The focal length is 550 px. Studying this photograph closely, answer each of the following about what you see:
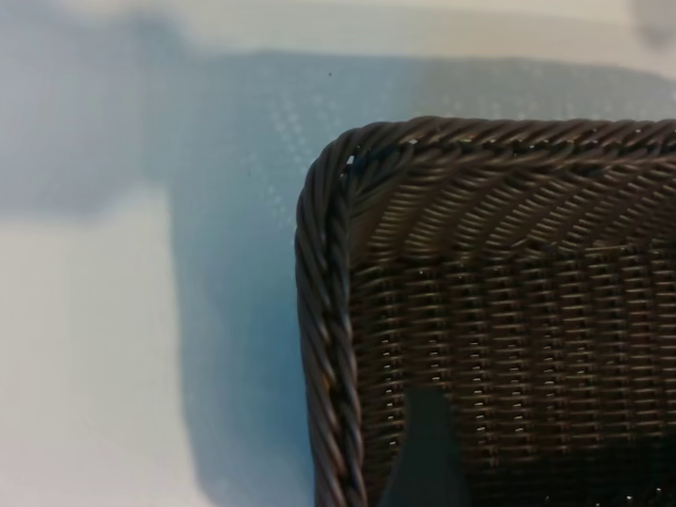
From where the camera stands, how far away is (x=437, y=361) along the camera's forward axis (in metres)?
0.22

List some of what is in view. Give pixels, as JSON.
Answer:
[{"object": "basket", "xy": [340, 211]}]

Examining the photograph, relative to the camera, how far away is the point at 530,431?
0.23 m

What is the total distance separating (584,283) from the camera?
0.761 ft

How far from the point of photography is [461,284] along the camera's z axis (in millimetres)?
222

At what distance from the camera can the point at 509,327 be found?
22.3 cm

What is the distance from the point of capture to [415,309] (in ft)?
0.72
